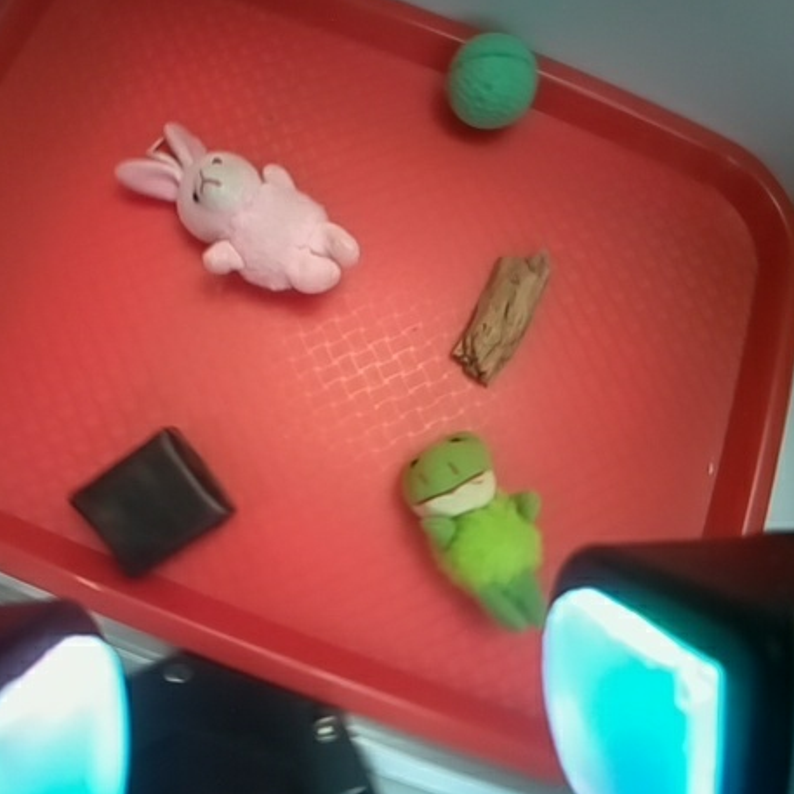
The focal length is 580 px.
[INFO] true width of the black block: 5 cm
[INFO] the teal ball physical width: 4 cm
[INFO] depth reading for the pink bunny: 25 cm
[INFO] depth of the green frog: 24 cm
